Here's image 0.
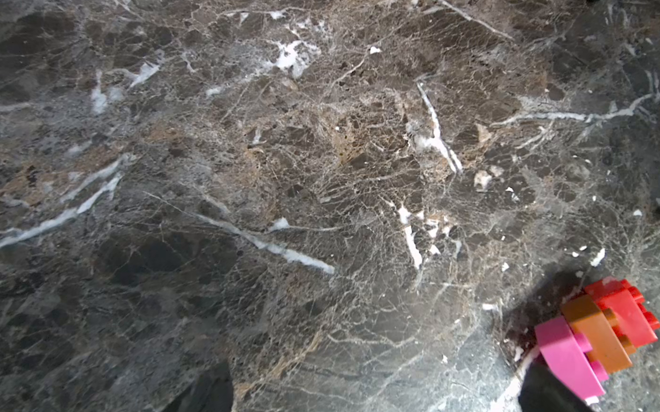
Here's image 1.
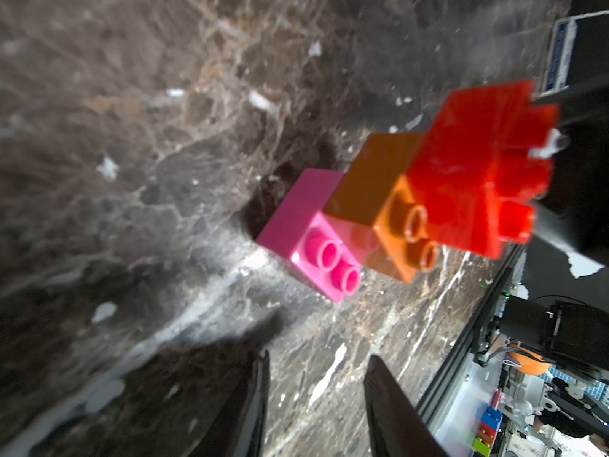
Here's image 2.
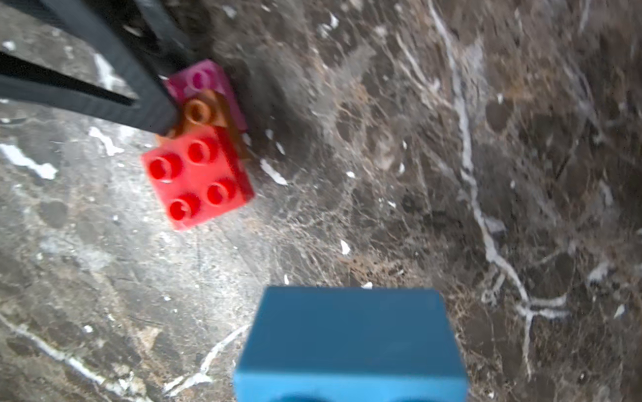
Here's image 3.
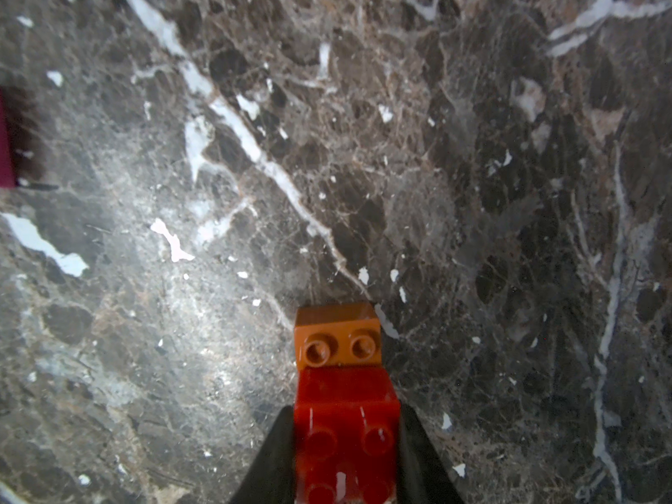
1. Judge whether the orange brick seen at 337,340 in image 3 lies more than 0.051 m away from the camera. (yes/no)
Yes.
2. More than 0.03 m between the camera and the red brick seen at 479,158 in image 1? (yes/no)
Yes.
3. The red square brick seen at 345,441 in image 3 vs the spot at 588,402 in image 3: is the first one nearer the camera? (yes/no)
Yes.
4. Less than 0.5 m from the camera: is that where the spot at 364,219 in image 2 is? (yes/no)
Yes.
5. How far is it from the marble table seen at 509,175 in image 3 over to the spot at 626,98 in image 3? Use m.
~0.057 m.
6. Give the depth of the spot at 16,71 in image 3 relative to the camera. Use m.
~0.098 m.
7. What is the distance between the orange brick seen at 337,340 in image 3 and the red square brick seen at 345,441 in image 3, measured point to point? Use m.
~0.030 m.
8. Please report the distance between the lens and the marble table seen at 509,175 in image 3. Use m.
~0.118 m.
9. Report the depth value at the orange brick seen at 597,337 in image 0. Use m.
~0.168 m.
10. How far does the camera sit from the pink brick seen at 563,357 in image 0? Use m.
~0.167 m.
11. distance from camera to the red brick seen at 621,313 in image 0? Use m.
~0.173 m.
